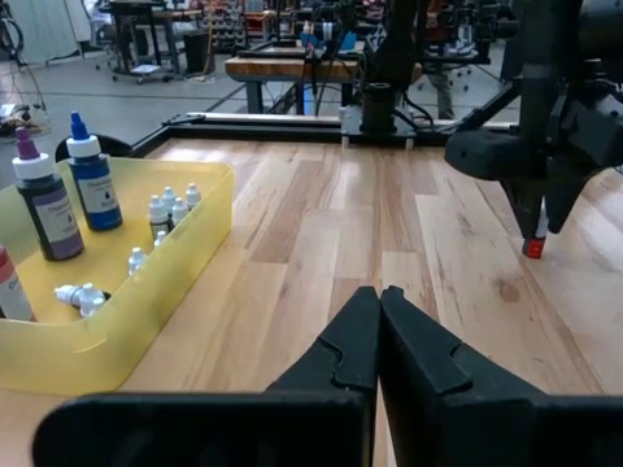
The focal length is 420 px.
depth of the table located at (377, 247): 43 cm
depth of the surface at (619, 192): 54 cm
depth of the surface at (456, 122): 78 cm
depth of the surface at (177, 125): 82 cm
